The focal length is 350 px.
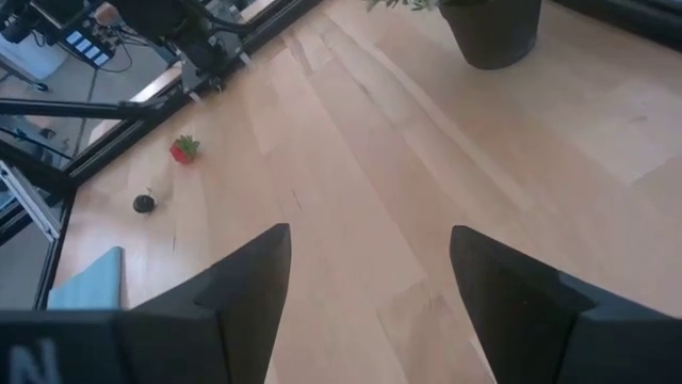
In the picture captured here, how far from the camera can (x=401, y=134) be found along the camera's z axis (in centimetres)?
33.5

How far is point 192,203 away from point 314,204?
7.46 inches

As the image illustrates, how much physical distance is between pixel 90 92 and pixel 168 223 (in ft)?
10.49

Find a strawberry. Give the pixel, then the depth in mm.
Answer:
(183, 150), 478 mm

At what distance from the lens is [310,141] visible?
39.3cm

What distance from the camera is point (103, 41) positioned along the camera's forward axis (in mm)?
1838

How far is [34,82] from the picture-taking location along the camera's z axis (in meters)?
3.89

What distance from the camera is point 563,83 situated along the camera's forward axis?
11.09 inches

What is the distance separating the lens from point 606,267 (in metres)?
0.20

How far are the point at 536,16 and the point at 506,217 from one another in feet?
0.57

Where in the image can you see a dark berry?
(144,203)

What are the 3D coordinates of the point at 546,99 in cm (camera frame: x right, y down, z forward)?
(16.9, -7.6, 28.1)

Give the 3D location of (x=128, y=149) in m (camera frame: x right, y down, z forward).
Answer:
(-0.377, -0.076, 0.614)

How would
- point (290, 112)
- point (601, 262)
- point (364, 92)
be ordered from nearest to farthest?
point (601, 262) < point (364, 92) < point (290, 112)

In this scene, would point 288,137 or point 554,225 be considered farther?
point 288,137

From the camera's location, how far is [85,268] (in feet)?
1.48

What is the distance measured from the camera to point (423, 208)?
11.13 inches

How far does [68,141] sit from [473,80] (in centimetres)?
314.4

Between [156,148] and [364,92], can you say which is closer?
[364,92]
